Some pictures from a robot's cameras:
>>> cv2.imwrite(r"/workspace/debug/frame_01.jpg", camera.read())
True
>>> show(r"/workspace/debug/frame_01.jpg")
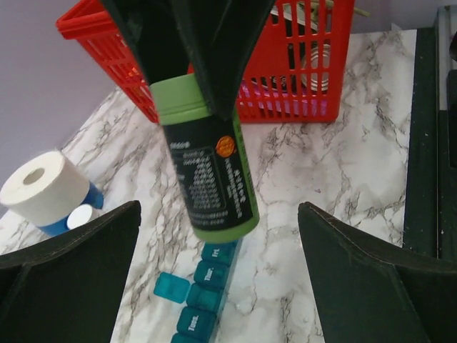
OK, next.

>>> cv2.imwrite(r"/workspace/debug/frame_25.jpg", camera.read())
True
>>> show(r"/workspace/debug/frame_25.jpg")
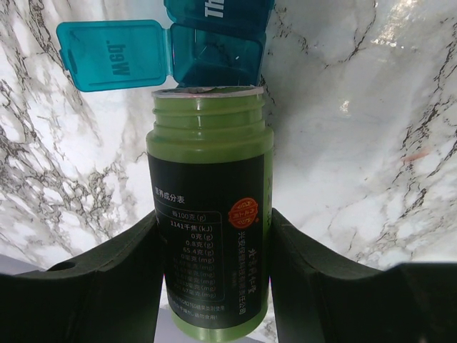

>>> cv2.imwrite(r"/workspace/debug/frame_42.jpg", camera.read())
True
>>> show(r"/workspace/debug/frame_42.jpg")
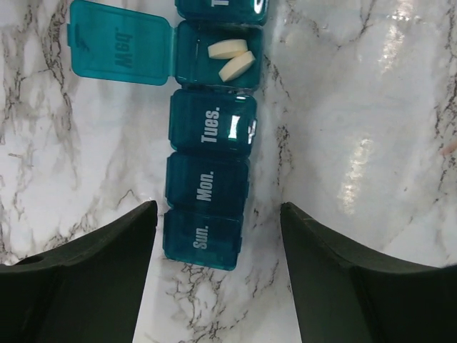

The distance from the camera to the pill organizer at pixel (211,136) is 12.7 cm.
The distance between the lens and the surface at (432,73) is 12.7 cm.
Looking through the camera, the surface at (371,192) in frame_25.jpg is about 17.7 cm away.
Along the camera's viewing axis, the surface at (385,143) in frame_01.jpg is 41.4 cm out.
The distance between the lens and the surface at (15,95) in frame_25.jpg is 19.4 cm.
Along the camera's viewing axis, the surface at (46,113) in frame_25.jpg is 20.0 cm out.
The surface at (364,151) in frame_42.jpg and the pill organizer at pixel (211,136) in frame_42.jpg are 7.7 cm apart.
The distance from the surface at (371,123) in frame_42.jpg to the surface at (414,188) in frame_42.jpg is 4.0 cm.
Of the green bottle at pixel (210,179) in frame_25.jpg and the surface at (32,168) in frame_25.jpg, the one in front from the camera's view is the green bottle at pixel (210,179) in frame_25.jpg.
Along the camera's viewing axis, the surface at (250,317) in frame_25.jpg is 11.9 cm out.
